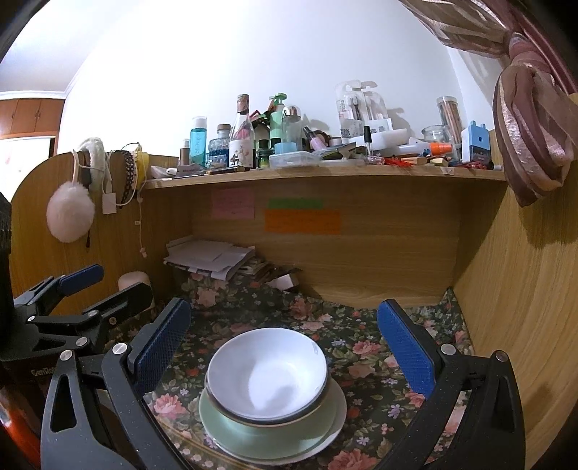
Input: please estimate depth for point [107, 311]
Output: 3.8in
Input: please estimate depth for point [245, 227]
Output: 24.9in
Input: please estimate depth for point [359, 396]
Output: 10.5in
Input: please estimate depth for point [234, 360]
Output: 10.9in
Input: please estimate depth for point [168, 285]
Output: 22.9in
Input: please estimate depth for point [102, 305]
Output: 3.7in
